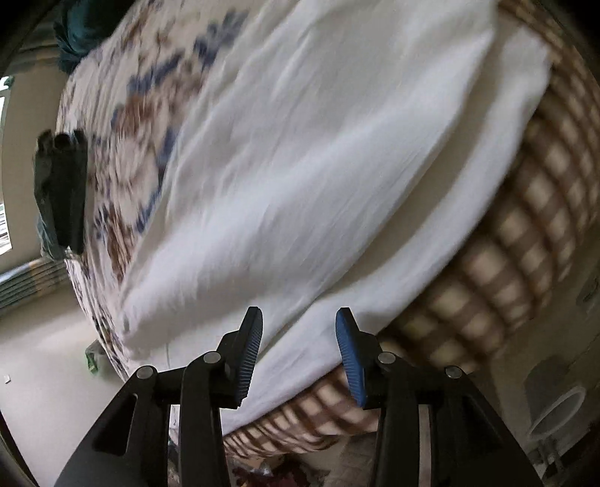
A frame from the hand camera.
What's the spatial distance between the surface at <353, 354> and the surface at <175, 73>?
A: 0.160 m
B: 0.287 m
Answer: B
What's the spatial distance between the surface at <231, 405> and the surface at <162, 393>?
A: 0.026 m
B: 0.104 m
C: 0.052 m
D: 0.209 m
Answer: A
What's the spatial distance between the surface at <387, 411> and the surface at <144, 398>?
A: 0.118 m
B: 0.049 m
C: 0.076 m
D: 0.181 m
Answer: C
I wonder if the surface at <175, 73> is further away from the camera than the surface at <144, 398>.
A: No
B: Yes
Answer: B
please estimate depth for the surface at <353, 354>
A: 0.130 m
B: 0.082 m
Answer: B
